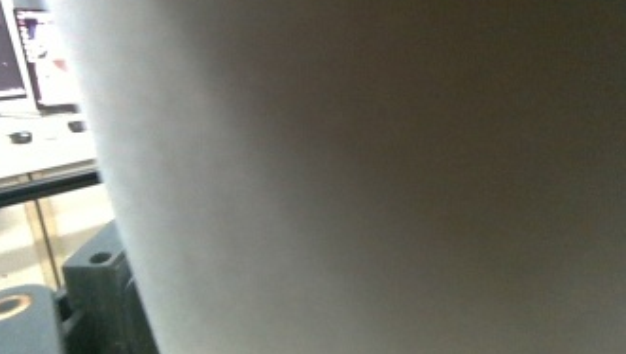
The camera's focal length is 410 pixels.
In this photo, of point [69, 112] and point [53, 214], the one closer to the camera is point [53, 214].
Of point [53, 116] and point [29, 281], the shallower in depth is point [29, 281].
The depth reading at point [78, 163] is 1.2 m.
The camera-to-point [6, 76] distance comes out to 1.5 m.
